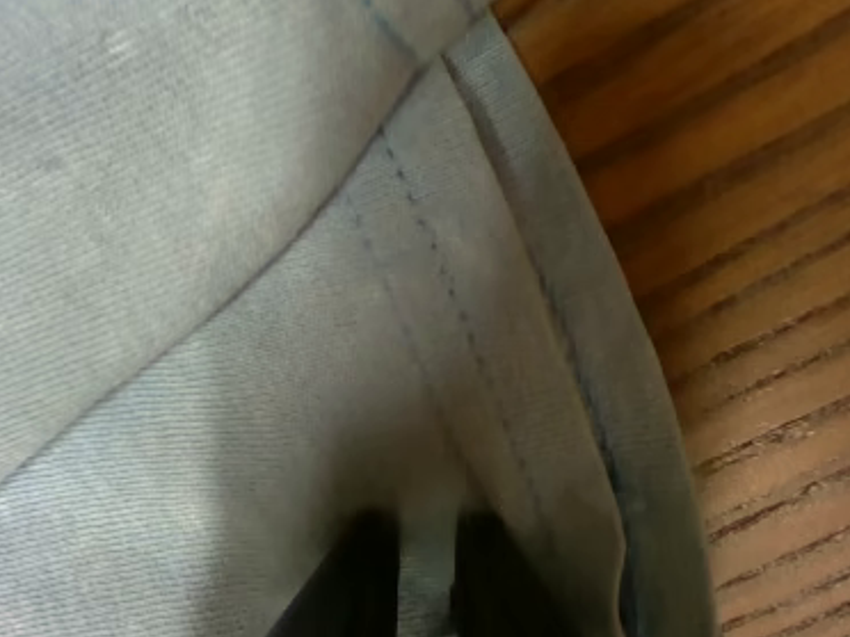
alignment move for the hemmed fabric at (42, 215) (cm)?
4.2 centimetres to the left, 4.4 centimetres up.
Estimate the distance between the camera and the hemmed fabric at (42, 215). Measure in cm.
8.1 centimetres.
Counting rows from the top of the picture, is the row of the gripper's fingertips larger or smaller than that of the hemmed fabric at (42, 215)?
Larger.
